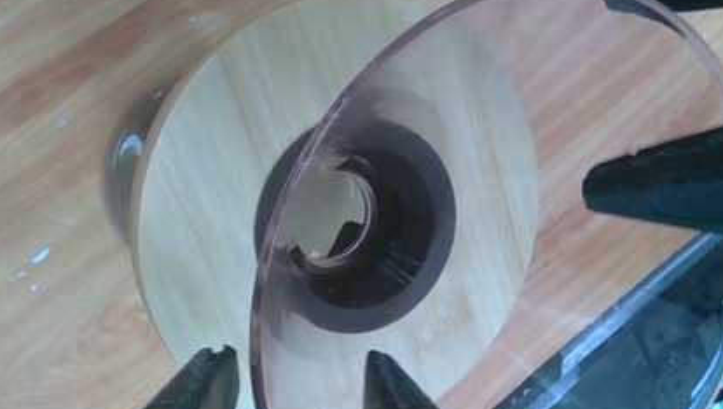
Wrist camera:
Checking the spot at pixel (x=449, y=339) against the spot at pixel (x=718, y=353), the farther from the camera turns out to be the spot at pixel (x=449, y=339).
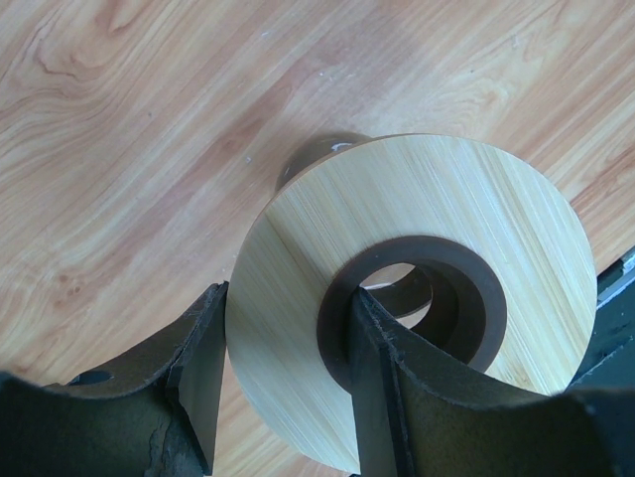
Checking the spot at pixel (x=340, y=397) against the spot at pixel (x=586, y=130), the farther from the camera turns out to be the spot at pixel (x=586, y=130).
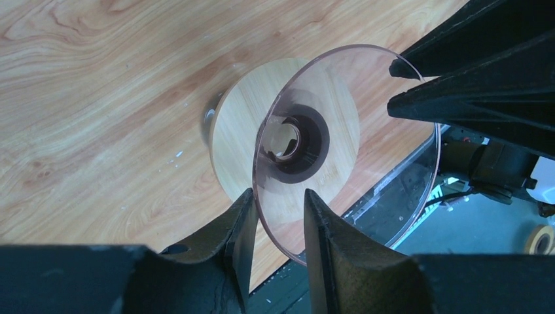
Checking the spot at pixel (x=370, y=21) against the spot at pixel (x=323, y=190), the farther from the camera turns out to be the spot at pixel (x=370, y=21).
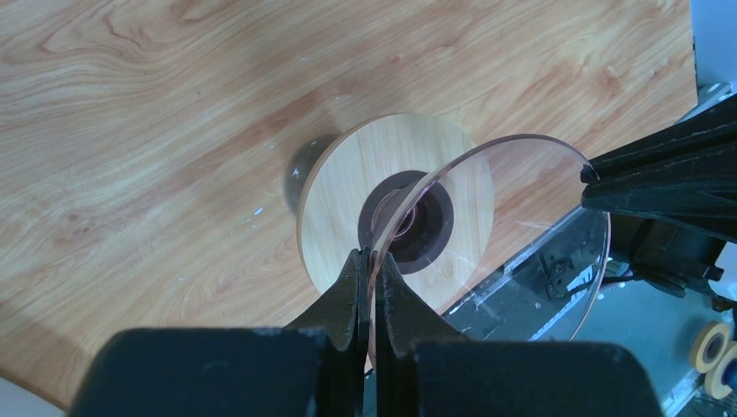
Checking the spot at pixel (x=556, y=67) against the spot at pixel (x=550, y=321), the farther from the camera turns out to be the spot at pixel (x=556, y=67).
